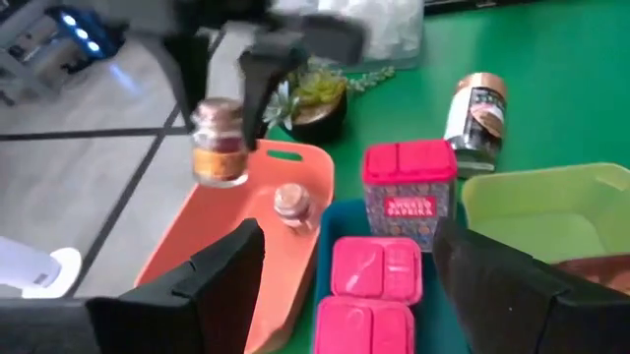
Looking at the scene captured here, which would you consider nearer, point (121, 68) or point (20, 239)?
point (20, 239)

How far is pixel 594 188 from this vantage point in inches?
10.66

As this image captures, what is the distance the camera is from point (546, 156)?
0.345m

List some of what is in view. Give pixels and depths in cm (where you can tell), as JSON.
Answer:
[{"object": "small glass spice jar", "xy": [219, 145]}, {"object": "orange tray", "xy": [280, 265], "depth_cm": 34.9}, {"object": "pink boxes", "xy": [379, 283], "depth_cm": 22.9}]

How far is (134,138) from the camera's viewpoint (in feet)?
7.081

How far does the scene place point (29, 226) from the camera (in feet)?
6.274

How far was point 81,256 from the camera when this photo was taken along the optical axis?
1612 millimetres

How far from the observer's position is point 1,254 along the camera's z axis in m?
1.350

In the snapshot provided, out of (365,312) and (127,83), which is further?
(127,83)

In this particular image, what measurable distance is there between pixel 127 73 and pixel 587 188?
10.979 ft

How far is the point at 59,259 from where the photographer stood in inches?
64.37

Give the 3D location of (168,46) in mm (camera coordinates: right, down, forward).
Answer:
(-93, -83, 197)

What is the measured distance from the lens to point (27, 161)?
7.779 feet

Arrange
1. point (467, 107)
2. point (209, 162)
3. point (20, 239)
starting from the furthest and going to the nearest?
point (20, 239) → point (467, 107) → point (209, 162)

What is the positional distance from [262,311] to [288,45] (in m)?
0.256

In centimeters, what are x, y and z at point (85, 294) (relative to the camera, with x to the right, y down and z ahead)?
(-108.2, 53.2, 146.4)

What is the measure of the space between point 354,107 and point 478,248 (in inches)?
15.96

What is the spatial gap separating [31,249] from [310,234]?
178.7cm
